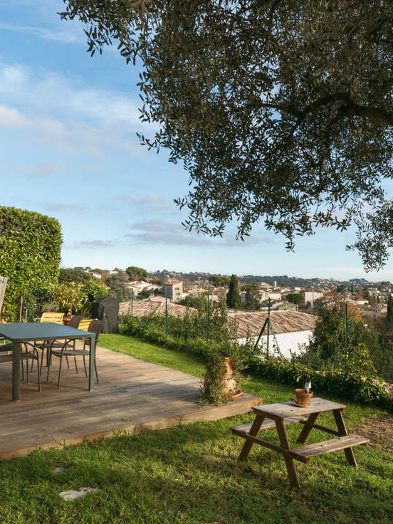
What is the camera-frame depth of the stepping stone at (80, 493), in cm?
348.8
